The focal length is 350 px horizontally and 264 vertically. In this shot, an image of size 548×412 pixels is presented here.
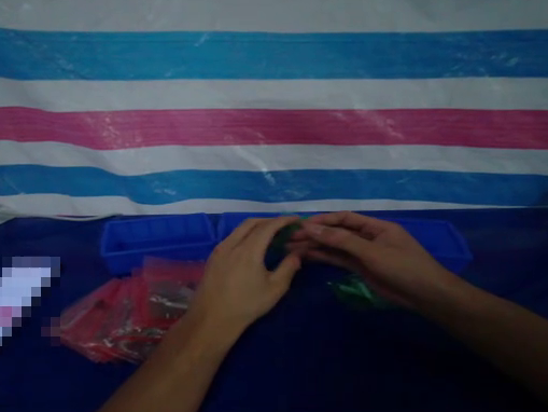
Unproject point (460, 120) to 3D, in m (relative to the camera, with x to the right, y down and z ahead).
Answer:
(0.287, -0.176, 0.615)

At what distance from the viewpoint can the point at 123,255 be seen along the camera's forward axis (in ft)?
1.345

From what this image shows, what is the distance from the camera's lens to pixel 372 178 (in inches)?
26.55

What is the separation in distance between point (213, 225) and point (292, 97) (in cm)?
28.8

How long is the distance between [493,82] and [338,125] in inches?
8.88

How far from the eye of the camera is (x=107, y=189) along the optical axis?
1.970ft

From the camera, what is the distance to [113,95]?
0.498m

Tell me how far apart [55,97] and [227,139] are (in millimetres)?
271

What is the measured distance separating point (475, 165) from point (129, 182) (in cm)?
59.5

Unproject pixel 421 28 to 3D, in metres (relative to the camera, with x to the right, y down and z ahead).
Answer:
(0.193, -0.316, 0.523)

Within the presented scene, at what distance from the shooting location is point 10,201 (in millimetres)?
603

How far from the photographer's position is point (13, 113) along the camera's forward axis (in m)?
0.491

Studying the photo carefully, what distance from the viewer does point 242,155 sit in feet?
1.948

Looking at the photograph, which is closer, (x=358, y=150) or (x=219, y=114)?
(x=219, y=114)

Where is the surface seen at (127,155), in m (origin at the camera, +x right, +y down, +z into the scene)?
(-0.240, -0.111, 0.547)

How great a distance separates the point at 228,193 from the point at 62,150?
11.67 inches

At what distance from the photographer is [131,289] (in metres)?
0.369

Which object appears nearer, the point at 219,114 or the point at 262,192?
the point at 219,114

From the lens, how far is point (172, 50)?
19.06 inches

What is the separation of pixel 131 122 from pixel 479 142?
1.848ft
